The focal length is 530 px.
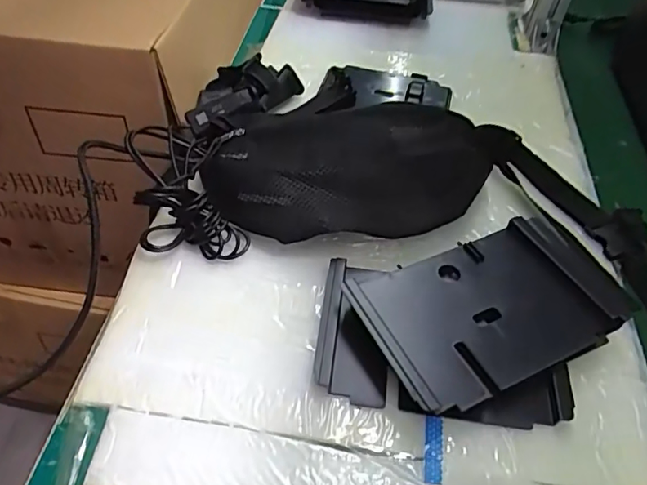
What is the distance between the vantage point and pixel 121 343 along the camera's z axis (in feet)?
1.367

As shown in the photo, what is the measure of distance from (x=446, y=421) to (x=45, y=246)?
1.970ft

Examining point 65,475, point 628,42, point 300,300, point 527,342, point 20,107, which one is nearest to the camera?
point 65,475

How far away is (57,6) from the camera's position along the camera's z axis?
2.185ft

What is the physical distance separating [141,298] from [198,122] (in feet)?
0.688

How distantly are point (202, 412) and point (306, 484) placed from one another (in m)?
0.089

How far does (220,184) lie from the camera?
514mm

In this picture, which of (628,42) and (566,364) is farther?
(628,42)

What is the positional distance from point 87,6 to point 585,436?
69.3 centimetres

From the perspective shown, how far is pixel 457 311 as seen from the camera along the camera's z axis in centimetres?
41.4

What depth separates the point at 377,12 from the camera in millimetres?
736

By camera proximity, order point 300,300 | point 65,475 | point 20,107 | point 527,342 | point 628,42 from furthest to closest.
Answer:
point 628,42, point 20,107, point 300,300, point 527,342, point 65,475

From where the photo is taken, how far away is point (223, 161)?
0.494 m

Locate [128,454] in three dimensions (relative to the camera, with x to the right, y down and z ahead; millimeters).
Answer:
(-131, 142, 356)

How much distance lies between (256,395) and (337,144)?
0.223m

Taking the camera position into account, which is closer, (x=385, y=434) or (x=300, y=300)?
(x=385, y=434)

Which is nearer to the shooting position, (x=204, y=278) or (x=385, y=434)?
(x=385, y=434)

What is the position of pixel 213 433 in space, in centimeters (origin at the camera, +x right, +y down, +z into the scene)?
(-7.7, 13.4, 37.1)

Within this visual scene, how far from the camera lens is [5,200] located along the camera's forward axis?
26.17 inches

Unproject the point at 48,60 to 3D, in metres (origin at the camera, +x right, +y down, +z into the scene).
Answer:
(-0.261, -0.174, 0.504)

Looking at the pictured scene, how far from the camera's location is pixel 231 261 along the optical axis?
0.467m

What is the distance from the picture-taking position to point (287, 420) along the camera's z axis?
1.228ft

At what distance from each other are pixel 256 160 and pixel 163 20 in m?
0.254
